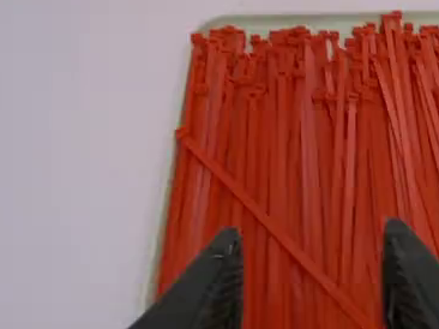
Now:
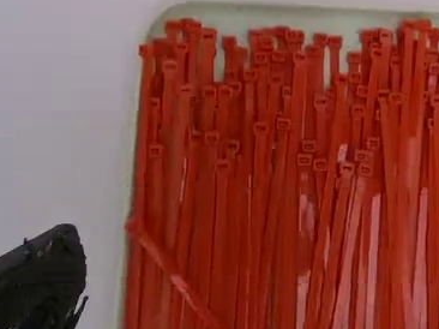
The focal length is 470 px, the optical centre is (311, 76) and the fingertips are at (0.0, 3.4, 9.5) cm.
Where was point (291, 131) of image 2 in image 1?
[305, 79]
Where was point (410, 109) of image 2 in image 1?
[397, 63]
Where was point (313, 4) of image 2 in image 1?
[315, 13]
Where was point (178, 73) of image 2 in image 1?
[218, 45]
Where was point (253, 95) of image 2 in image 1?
[275, 59]
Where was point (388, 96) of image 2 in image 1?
[378, 57]
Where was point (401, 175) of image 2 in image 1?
[396, 99]
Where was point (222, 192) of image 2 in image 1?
[253, 111]
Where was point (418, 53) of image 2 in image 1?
[396, 35]
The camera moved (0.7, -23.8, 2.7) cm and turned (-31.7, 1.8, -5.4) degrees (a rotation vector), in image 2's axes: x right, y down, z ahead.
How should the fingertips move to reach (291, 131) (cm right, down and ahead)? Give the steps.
In image 1: (305, 79)
Lens distortion: small
Corrected for the turn = (305, 79) rotated by (31.7, -1.8, 5.4) degrees = (301, -211)
Shift in y = -211 - 131 = -342 px
Pixels from centre = -211 - 76 = -287 px
Depth = (focal length * move down - pixels from centre * move ahead) / shift = (470 * (-23.8) - (-287) * 2.7) / (-342) = (-11186 - (-774.9)) / (-342) = -10411.1 / (-342) = 30.4 cm
Right of the camera = (x - centre x) * depth / focal length = (291 - 311) * 30.4 / 470 = -1.3 cm
Down from the camera = (y - centre y) * depth / focal length = (131 - 76) * 30.4 / 470 = 3.6 cm
From the fingertips = (right, down, depth) - fingertips = (-1.3, 3.6, 30.4) - (0.0, 3.4, 9.5) = (-1.3, 0.2, 20.9) cm
Between the fingers? no
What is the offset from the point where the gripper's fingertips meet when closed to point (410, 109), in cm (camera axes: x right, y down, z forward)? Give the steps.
In image 1: (397, 63)
Lens distortion: small
Corrected for the turn = (397, 63) rotated by (31.7, -1.8, 5.4) degrees = (411, -221)
Shift in y = -221 - 109 = -330 px
Pixels from centre = -221 - 76 = -297 px
Depth = (focal length * move down - pixels from centre * move ahead) / shift = (470 * (-23.8) - (-297) * 2.7) / (-330) = (-11186 - (-801.9)) / (-330) = -10384.1 / (-330) = 31.5 cm
Right of the camera = (x - centre x) * depth / focal length = (410 - 311) * 31.5 / 470 = 6.6 cm
Down from the camera = (y - centre y) * depth / focal length = (109 - 76) * 31.5 / 470 = 2.2 cm
From the fingertips = (right, down, depth) - fingertips = (6.6, 2.2, 31.5) - (0.0, 3.4, 9.5) = (6.6, -1.2, 22.0) cm
Between the fingers? no
